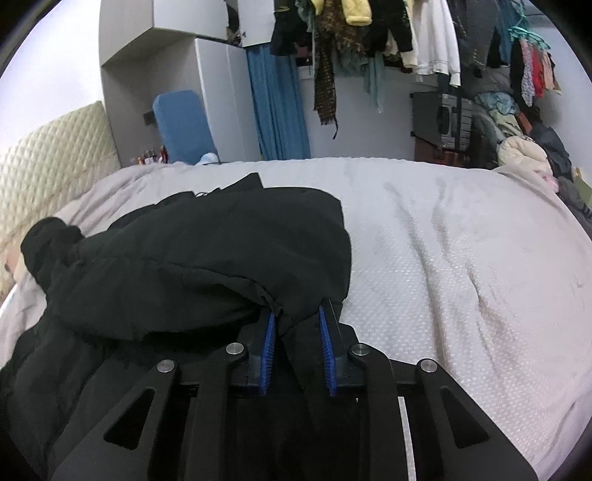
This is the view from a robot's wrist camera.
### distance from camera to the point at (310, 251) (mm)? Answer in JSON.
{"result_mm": 149}

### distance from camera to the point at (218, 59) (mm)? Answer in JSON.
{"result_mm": 1023}

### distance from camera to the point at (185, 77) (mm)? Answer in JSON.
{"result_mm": 938}

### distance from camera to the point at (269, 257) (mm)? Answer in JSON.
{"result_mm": 134}

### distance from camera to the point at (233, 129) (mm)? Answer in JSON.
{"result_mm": 1403}

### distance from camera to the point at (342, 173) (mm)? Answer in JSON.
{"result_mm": 504}

